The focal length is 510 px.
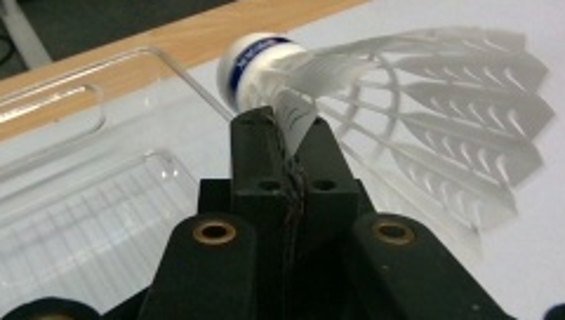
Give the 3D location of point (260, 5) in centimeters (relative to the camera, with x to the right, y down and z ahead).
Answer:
(-2.3, -15.1, 49.4)

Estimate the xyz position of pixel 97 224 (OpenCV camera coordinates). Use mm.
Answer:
(-103, 36, 276)

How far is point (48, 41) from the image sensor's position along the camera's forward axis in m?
1.485

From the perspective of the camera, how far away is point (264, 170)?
0.089m

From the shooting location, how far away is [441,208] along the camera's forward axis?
164 millimetres

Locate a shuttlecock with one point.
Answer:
(399, 104)

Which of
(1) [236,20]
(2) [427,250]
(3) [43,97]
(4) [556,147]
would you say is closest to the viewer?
(2) [427,250]

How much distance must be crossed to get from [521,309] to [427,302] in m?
0.230

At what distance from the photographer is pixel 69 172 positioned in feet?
0.986

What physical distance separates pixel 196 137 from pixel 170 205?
58 millimetres

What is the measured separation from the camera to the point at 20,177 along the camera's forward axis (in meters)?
0.294

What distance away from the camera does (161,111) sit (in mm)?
345

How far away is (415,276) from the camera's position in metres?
0.068

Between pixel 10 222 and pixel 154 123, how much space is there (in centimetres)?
11.0

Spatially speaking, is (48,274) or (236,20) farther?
(236,20)

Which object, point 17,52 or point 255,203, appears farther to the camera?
point 17,52

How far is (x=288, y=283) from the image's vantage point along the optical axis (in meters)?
0.085

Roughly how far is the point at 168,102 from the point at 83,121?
2.34 inches
